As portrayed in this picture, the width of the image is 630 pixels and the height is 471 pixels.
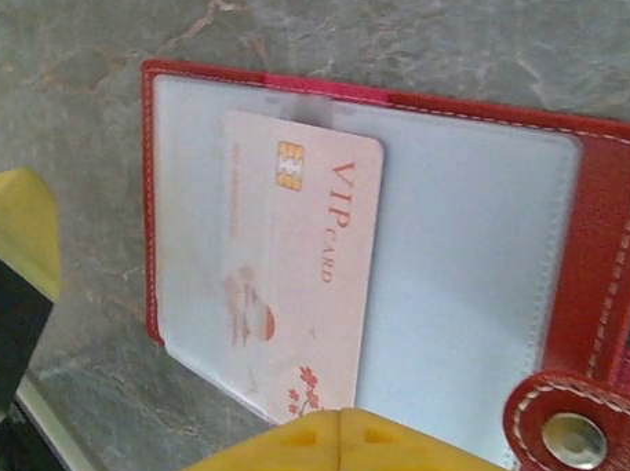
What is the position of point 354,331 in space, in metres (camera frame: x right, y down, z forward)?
(0.011, 0.026, 0.145)

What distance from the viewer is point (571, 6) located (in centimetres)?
9.5

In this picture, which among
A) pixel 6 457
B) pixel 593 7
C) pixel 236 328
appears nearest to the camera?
pixel 593 7

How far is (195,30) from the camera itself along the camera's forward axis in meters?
0.168

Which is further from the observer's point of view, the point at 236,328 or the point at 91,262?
the point at 91,262

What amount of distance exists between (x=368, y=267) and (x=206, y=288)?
75 mm

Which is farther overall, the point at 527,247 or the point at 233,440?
the point at 233,440

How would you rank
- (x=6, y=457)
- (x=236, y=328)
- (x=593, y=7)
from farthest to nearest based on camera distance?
1. (x=6, y=457)
2. (x=236, y=328)
3. (x=593, y=7)

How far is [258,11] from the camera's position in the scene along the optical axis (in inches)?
5.84

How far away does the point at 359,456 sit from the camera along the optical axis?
73 mm

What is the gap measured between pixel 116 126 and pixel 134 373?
0.359ft

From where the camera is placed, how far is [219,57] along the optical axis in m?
0.163

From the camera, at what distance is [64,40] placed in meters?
0.227

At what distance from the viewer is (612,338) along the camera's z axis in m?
0.100

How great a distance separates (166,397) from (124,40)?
5.59 inches

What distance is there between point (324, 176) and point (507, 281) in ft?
0.179

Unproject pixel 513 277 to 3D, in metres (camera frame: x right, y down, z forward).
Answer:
(0.042, 0.009, 0.111)

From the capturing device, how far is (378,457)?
0.239 ft

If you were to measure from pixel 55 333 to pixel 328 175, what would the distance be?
0.746ft

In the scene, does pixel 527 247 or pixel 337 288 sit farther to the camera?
pixel 337 288

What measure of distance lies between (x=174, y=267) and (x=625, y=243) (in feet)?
0.501

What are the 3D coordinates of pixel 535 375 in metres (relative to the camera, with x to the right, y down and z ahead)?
(0.040, 0.025, 0.096)

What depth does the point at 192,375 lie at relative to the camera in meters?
0.211
